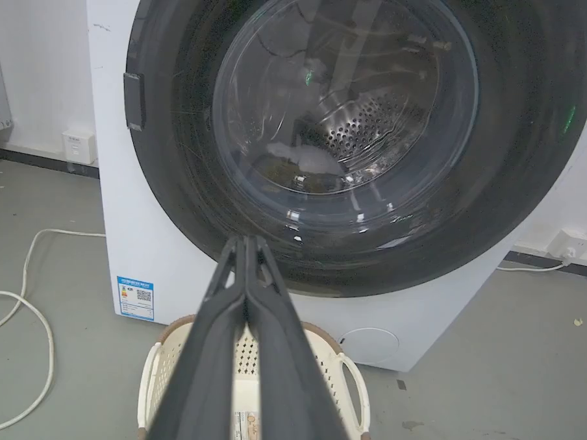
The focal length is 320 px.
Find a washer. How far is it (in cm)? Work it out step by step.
Position in the image: (352, 128)
Endpoints: (102, 185), (552, 185)
Size in pixels = 552 - 102 = 450 px
Actual size: about 56.4 cm
Depth = focal length * actual size / size in pixels = 320 * 56.4 / 450 = 40.1 cm
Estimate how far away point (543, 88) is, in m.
0.303
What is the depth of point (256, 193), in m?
0.470
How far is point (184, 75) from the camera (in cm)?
35.6
